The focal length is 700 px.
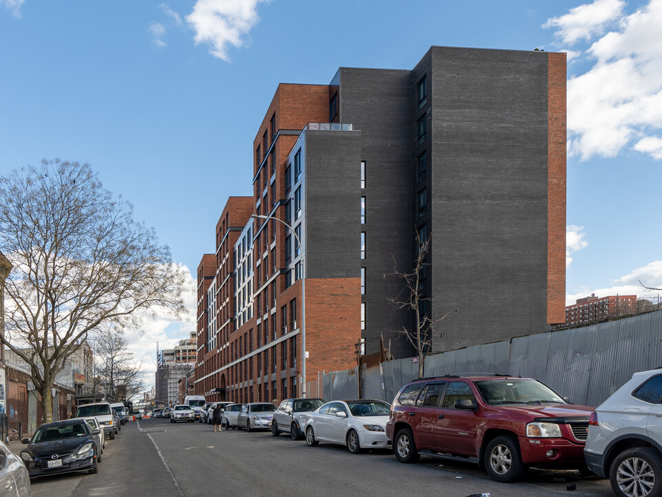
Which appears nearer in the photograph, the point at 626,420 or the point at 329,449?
the point at 626,420

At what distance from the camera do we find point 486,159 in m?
49.0

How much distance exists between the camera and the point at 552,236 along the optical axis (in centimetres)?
5111

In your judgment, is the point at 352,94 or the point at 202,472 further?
the point at 352,94

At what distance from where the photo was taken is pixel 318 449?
1984cm

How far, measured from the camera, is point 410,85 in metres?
53.3

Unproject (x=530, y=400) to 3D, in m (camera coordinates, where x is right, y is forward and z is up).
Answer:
(3.50, 12.21, -2.66)

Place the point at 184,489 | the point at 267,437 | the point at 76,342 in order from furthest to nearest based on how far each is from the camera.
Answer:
the point at 76,342
the point at 267,437
the point at 184,489

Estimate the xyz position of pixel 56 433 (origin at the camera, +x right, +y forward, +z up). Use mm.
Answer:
(-6798, 17232, -4574)

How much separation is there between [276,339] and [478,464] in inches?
1749

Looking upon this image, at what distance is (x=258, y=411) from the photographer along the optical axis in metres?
33.8

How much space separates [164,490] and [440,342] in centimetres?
3590

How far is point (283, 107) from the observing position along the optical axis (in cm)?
5517

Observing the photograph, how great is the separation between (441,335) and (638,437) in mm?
37056

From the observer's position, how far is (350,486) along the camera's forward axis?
11557 mm

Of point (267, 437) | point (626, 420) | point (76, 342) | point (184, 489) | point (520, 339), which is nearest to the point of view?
point (626, 420)

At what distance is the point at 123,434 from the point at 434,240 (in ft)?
76.5

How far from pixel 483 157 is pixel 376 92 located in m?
9.72

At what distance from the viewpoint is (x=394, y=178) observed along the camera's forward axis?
51961 millimetres

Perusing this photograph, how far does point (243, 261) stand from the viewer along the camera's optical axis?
75267 mm

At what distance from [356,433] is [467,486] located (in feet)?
22.1

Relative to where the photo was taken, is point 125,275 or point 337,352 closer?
point 125,275

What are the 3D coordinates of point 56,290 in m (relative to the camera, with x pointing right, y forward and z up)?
(-11.52, 29.13, -1.78)
